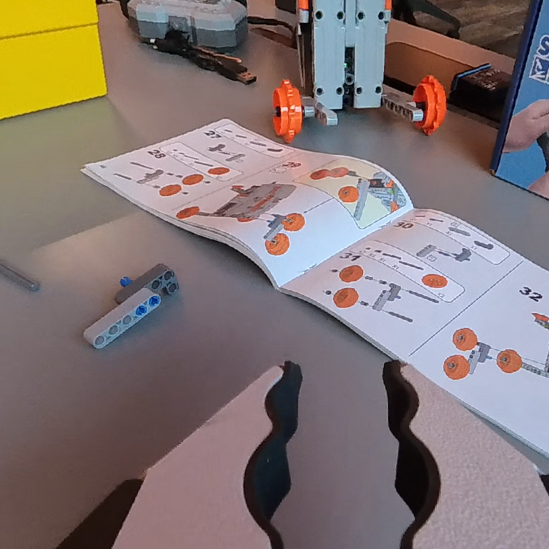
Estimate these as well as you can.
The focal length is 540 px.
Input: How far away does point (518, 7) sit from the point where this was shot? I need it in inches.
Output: 156.3
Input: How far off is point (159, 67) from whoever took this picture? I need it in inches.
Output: 22.8
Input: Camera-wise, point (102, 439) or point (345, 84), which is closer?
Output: point (102, 439)
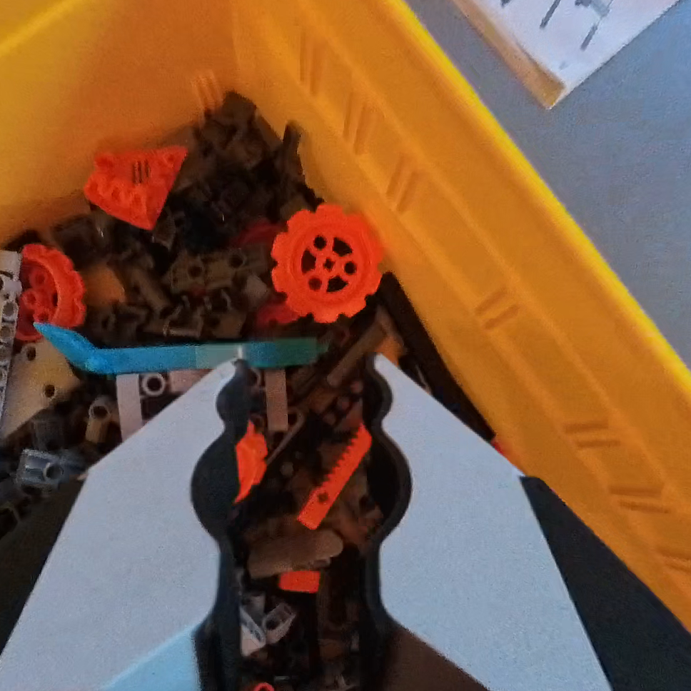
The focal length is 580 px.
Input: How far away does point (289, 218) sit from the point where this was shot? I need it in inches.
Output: 8.6
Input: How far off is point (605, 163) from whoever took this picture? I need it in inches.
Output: 10.2
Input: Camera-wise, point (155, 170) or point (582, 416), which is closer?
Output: point (582, 416)
